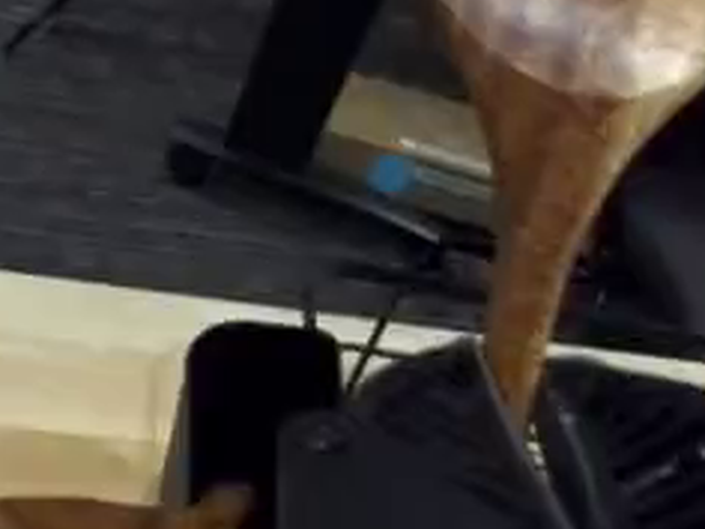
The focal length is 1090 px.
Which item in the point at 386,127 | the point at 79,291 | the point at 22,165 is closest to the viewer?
the point at 79,291

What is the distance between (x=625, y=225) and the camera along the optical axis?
56.38 inches

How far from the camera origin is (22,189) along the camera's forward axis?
1755 mm

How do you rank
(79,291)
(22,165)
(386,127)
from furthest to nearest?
(386,127), (22,165), (79,291)

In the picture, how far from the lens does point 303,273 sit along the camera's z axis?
1869mm

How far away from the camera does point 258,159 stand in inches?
74.28

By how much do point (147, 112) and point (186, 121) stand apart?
9.1cm

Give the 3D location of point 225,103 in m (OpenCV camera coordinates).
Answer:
(-0.248, -0.313, 2.103)

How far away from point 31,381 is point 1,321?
0.035 meters

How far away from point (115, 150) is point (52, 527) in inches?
68.41

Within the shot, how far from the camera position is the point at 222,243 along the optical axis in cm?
185.0

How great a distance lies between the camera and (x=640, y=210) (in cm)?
142.9

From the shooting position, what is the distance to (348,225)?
1993mm

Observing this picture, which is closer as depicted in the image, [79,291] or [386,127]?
[79,291]

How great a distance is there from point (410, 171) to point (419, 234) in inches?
4.65

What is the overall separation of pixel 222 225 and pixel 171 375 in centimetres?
139.0

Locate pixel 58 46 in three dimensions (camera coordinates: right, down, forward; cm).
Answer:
(-55.7, -41.2, 202.6)

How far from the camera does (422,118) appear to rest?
2.054 metres

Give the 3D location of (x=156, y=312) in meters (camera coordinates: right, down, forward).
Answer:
(-0.095, 0.023, 0.522)

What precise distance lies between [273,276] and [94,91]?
502 millimetres

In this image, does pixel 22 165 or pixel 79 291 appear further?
pixel 22 165

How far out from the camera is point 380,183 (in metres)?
2.009
